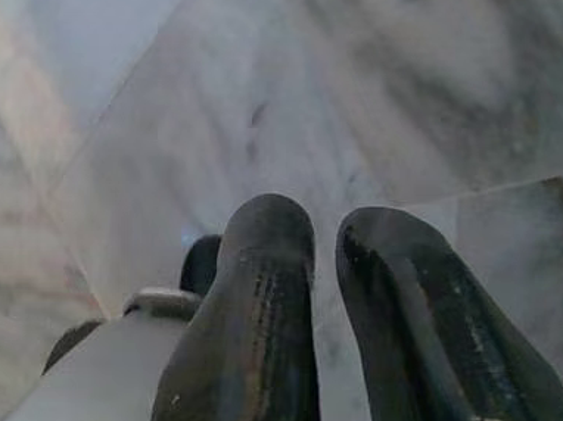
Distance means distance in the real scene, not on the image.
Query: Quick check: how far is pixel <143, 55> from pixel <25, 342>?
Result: 33.5 cm
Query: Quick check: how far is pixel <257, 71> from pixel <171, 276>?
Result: 23.9 cm
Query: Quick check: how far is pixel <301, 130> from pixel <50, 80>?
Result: 27.5 cm
